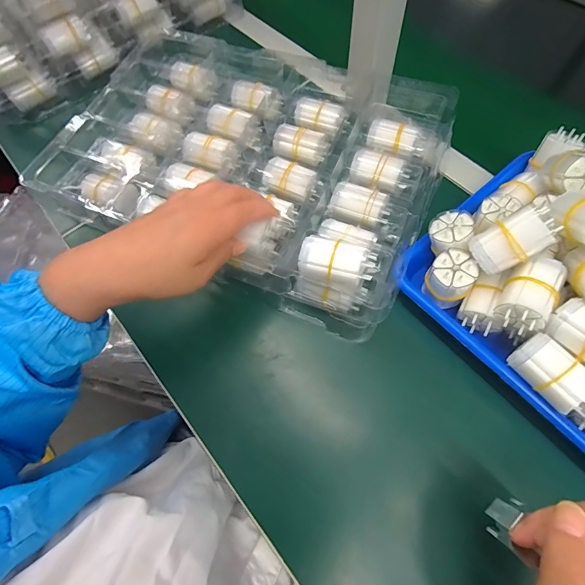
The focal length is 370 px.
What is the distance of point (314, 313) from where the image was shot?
1.217 ft

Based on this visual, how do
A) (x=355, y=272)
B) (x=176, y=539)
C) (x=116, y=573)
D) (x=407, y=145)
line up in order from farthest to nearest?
(x=407, y=145)
(x=355, y=272)
(x=176, y=539)
(x=116, y=573)

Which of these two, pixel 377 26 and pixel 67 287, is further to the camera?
pixel 377 26

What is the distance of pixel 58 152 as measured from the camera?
15.86 inches

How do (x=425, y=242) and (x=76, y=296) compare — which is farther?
(x=425, y=242)

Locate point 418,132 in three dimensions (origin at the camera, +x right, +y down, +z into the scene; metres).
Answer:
(0.148, -0.187, 0.428)

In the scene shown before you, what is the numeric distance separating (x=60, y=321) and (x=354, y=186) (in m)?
0.302

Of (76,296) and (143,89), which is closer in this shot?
(76,296)

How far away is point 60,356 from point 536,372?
36.7 centimetres

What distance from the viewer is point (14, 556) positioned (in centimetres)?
16.8

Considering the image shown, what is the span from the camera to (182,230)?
10.67 inches

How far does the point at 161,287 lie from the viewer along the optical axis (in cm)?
27.5

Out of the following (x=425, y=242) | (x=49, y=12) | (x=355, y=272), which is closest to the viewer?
(x=355, y=272)

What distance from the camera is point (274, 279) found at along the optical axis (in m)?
0.372

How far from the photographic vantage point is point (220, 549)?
0.936 feet

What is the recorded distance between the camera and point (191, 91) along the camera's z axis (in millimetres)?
486

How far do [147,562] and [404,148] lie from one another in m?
0.443

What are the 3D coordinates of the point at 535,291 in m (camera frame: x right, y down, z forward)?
(0.196, -0.001, 0.295)

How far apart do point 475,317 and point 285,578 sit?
0.275m

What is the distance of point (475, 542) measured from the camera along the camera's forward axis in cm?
30.5

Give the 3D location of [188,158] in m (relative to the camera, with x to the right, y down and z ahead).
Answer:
(-0.130, -0.167, 0.456)

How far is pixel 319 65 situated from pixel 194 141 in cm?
17.9

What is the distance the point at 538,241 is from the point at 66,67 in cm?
64.4
